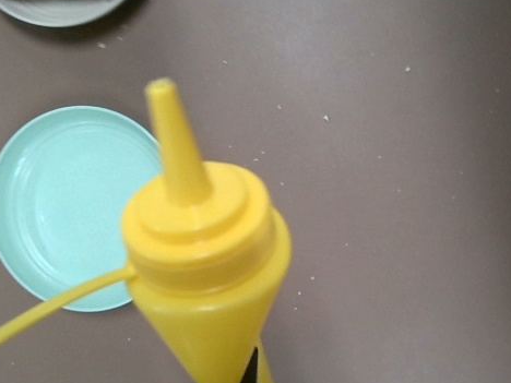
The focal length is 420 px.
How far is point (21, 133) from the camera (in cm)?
40.7
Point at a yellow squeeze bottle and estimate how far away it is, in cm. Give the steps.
Position in the image: (208, 240)
Endpoints: (132, 297), (270, 204)
Span in the image = sqrt((270 - 132)^2 + (297 - 204)^2) = 166 px
Real span ≈ 5.0 cm
Depth = focal length * real span / span in the image = 420 * 5.0 / 166 = 12.7 cm
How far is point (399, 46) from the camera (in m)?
0.396
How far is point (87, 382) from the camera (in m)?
0.444
